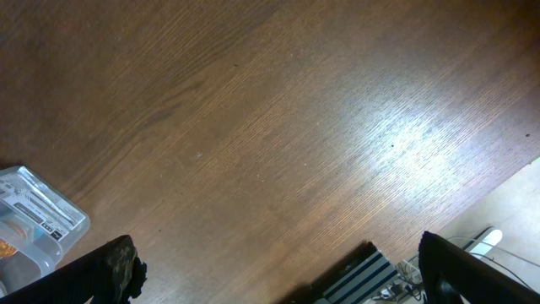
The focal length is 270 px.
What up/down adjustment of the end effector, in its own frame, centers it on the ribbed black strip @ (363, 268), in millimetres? down 244 millimetres
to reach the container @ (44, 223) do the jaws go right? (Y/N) N
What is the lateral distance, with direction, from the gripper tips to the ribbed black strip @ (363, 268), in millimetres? right 135 millimetres
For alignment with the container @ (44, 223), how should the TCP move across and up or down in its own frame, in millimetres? left 239 millimetres / down 119 millimetres
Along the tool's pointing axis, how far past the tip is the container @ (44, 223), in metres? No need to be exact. 0.16 metres
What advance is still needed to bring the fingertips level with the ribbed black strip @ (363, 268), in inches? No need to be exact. 8 inches
